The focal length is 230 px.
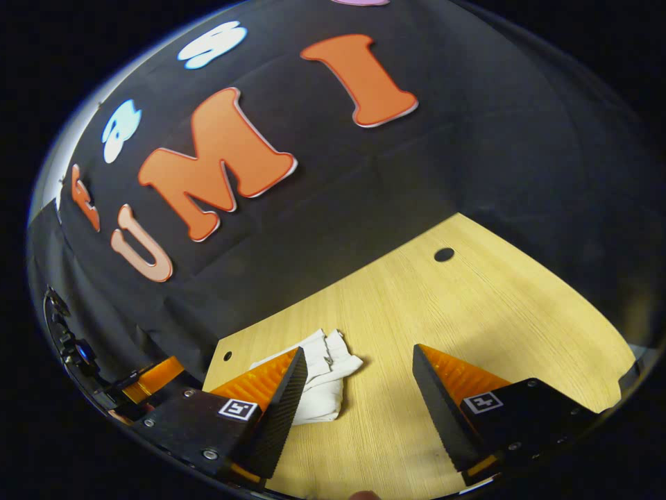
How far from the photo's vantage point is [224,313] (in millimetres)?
706

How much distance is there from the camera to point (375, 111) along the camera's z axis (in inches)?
15.12

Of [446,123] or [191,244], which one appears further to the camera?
[191,244]

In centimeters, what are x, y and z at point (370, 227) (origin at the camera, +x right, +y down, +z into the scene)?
(9.9, -6.8, 57.5)

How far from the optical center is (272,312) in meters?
0.728

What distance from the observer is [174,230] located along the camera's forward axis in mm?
487

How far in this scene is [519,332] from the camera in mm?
231

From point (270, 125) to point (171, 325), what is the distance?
2.903ft

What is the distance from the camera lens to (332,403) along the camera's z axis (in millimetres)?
287

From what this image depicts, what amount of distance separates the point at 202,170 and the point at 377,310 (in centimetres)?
53.6

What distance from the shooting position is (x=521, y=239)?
476mm

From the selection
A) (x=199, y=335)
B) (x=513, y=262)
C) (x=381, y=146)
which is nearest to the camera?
(x=513, y=262)

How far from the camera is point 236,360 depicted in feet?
2.015

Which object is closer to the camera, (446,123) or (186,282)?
(446,123)

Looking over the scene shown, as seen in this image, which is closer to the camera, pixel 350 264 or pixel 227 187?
pixel 227 187

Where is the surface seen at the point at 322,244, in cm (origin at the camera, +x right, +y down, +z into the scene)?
(-2.7, -1.6, 58.6)

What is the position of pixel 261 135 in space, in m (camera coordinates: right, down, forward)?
(-0.153, -0.271, 0.391)

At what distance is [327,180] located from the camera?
47.7 cm

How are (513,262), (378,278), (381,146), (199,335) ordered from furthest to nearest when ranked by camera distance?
(199,335) → (378,278) → (381,146) → (513,262)

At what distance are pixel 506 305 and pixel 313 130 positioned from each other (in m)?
0.529

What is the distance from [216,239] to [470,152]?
71.2cm

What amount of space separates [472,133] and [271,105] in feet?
1.592

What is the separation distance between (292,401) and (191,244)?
572 millimetres
